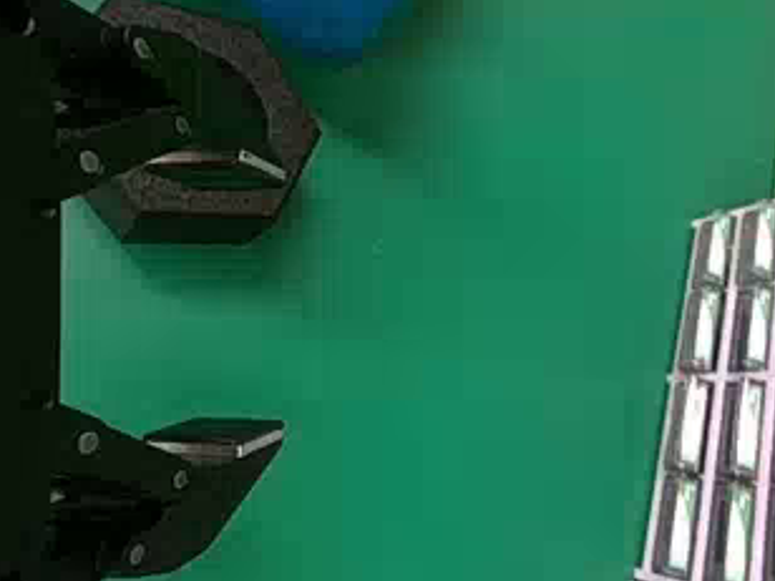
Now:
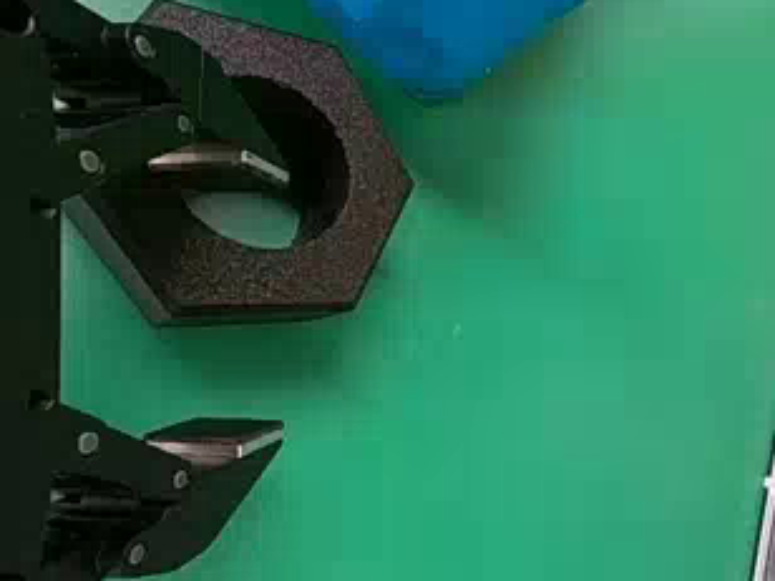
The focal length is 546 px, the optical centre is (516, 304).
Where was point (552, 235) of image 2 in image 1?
[453, 172]
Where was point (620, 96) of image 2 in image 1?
[509, 53]
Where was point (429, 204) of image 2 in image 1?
[341, 149]
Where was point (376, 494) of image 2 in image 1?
[316, 376]
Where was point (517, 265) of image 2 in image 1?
[423, 197]
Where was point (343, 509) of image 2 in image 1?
[290, 386]
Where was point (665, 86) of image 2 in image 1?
[552, 42]
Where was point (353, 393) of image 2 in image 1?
[290, 298]
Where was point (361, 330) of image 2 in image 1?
[292, 249]
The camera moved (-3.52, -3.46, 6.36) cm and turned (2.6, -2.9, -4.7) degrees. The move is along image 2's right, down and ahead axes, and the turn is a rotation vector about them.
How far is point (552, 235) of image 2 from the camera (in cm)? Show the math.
Match in image 1: (453, 172)
Lens distortion: small
Without the rotation = (453, 172) rotated by (-2.6, 2.9, 4.7) degrees = (491, 195)
Disparity in x = 491 - 552 = -61 px
Pixels from centre = 491 - 516 = -25 px
Depth = (focal length * move right - pixels from centre * move ahead) / disparity = (546 * (-3.52) - (-25) * 6.36) / (-61) = (-1921.92 - (-159)) / (-61) = -1762.92 / (-61) = 28.9 cm
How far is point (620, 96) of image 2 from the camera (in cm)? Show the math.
Match in image 1: (509, 53)
Lens distortion: small
Without the rotation = (509, 53) rotated by (-2.6, 2.9, 4.7) degrees = (556, 83)
Disparity in x = 556 - 620 = -64 px
Pixels from centre = 556 - 516 = 40 px
Depth = (focal length * move right - pixels from centre * move ahead) / disparity = (546 * (-3.52) - 40 * 6.36) / (-64) = (-1921.92 - 254.4) / (-64) = -2176.32 / (-64) = 34.0 cm
